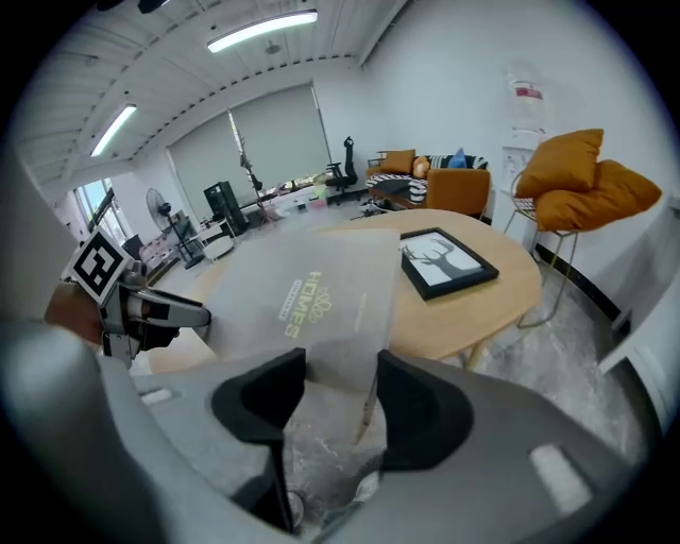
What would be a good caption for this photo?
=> A robot gripper reaches toward a large grey item with 'HOMES' printed on it at a wooden table in a bright room.
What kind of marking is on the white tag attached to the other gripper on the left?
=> A black and white square marker pattern
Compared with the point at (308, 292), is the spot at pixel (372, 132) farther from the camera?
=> yes
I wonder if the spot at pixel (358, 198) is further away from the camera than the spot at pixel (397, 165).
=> yes
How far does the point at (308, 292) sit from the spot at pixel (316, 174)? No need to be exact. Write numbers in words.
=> three hundred eighty-one centimetres
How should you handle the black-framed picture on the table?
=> Grip it gently by its frame and keep it level, so that you don't scratch the picture or drop it.
